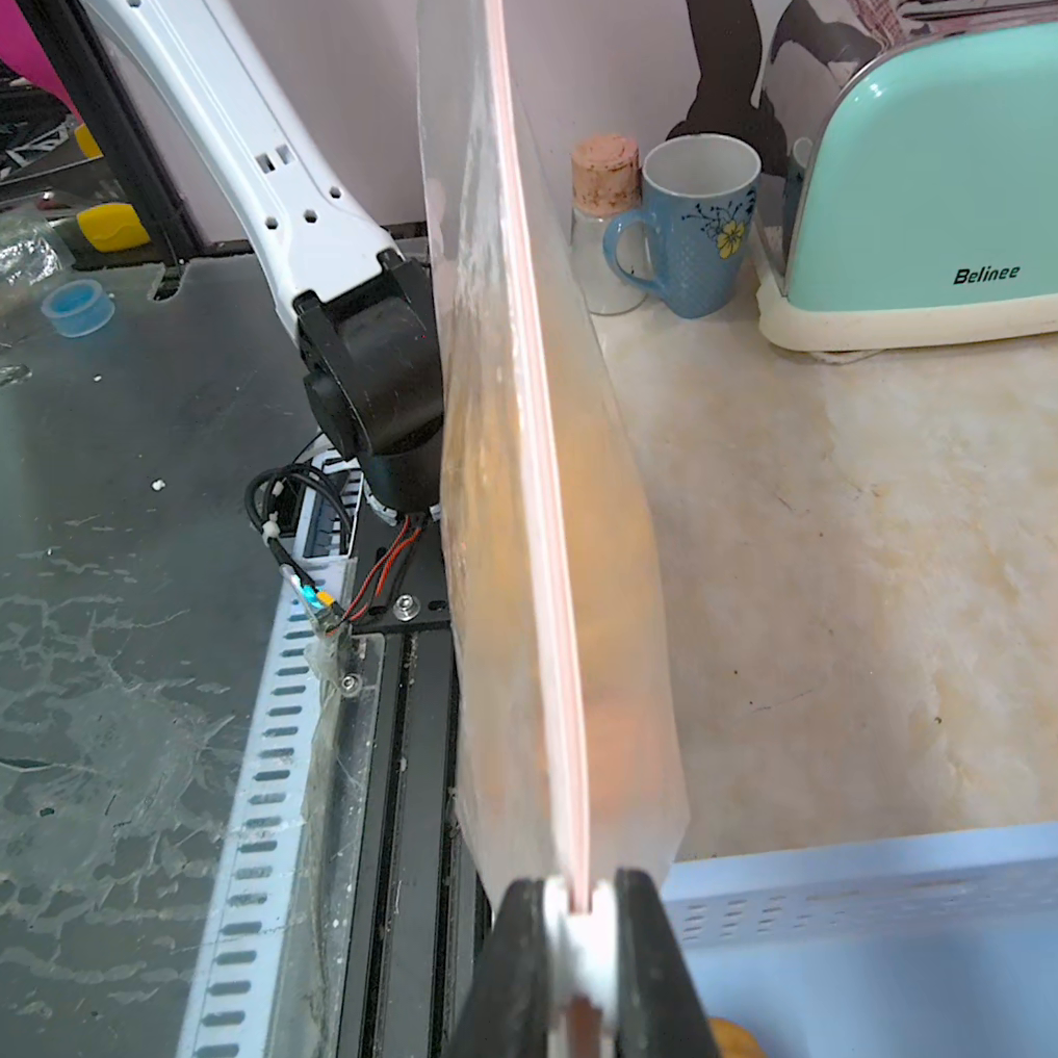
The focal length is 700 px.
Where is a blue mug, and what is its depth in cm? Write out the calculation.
Pixel: (701, 173)
Opposite edges: (644, 191), (745, 248)
Apparent span = sqrt((745 - 644)^2 + (248 - 191)^2) = 116 px
Actual span: about 8.2 cm
Distance = focal length * actual span / apparent span = 700 * 8.2 / 116 = 49.5 cm
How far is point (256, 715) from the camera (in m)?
0.39
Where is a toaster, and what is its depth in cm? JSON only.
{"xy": [999, 86], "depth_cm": 38.6}
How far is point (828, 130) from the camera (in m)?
0.41
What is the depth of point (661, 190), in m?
0.47
